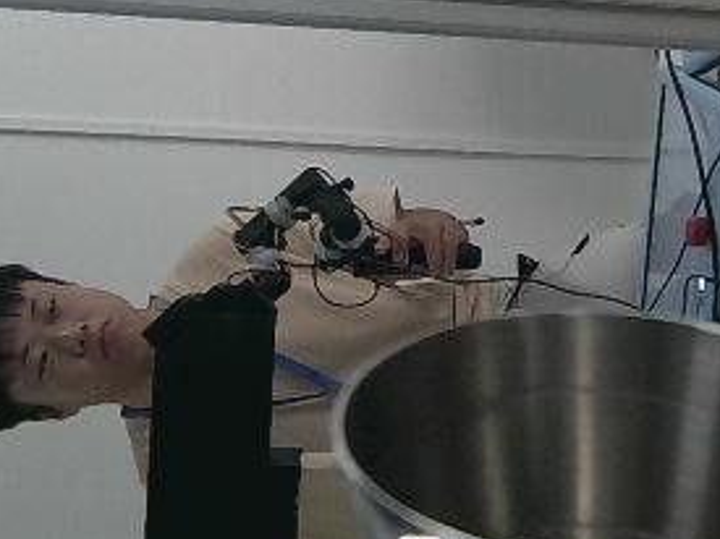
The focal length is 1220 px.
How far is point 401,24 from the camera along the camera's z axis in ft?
2.11

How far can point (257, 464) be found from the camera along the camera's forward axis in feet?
4.14

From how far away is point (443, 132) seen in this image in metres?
2.65

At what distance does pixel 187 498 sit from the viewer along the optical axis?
4.120 feet

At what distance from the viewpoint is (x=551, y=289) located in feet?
5.17

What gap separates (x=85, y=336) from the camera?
1.76 m

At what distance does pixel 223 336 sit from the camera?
1.26 m

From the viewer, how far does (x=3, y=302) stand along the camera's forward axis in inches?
68.72

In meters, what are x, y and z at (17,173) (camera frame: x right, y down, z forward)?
(-0.699, -0.199, 2.571)

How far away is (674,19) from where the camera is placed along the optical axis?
0.65 metres

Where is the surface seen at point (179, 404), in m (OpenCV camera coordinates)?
(-0.178, 0.133, 1.257)
